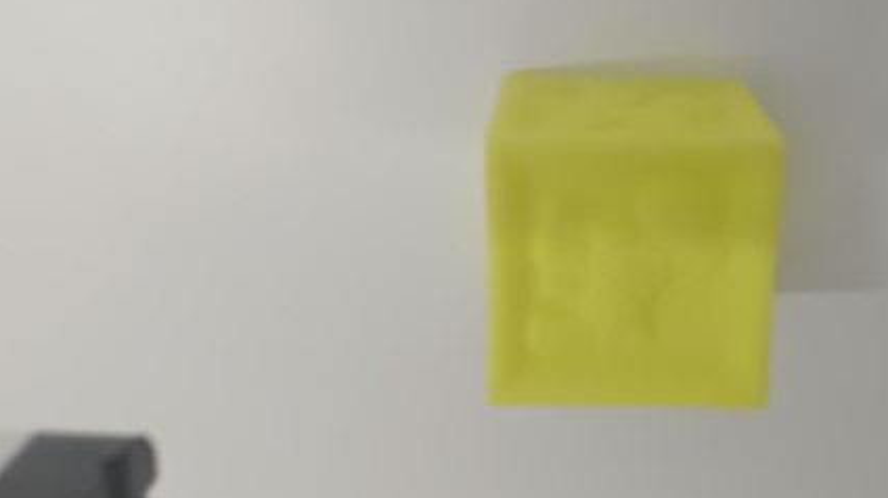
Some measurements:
<question>Before the grasp: does the yellow cube @ (x=631, y=241) fit within a 3.3 cm grip aperture? Reply YES or NO.</question>
<answer>NO</answer>
<question>How far off is the yellow cube @ (x=631, y=241) from whoever took this picture? Tell me briefly.</question>
<answer>Measured from the camera, the yellow cube @ (x=631, y=241) is 19.5 cm away.</answer>
